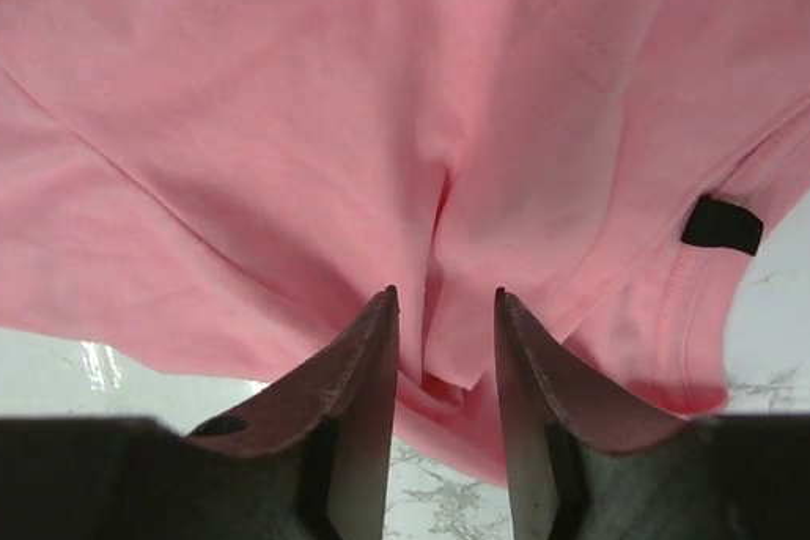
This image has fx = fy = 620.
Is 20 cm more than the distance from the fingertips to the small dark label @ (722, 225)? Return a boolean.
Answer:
True
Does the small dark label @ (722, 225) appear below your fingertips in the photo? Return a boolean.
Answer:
False
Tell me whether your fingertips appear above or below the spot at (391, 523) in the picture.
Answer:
Above
